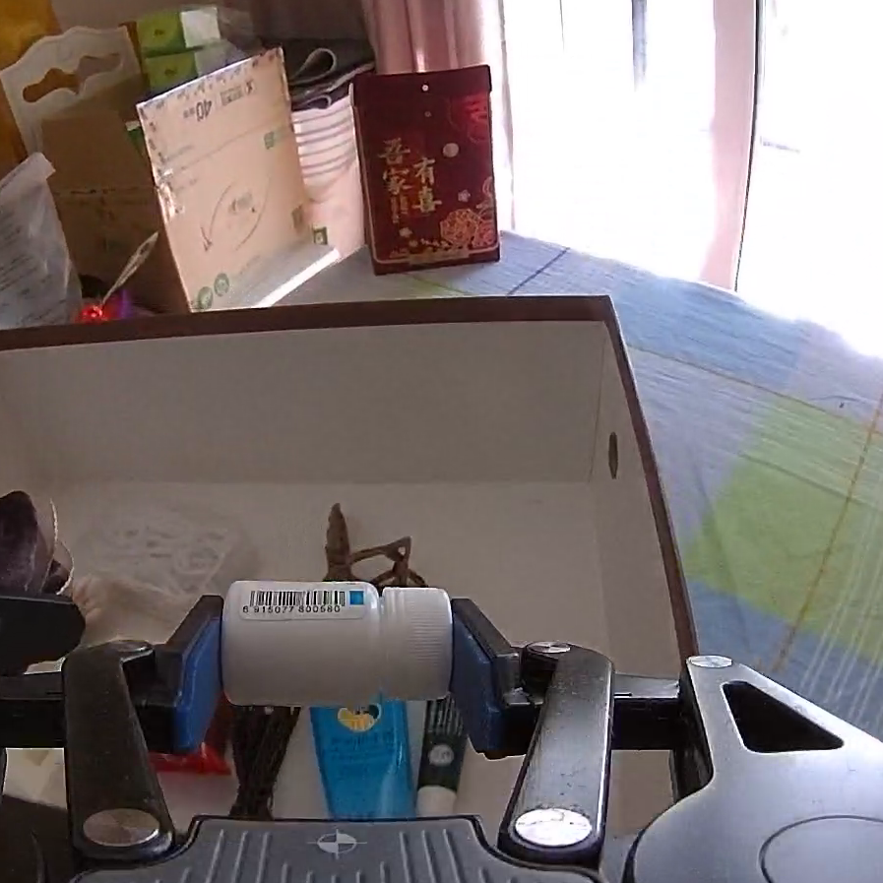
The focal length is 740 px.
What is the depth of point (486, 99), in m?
0.49
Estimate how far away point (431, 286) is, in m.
0.57
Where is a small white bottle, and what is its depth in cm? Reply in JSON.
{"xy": [296, 644], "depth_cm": 12.8}
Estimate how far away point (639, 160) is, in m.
1.56
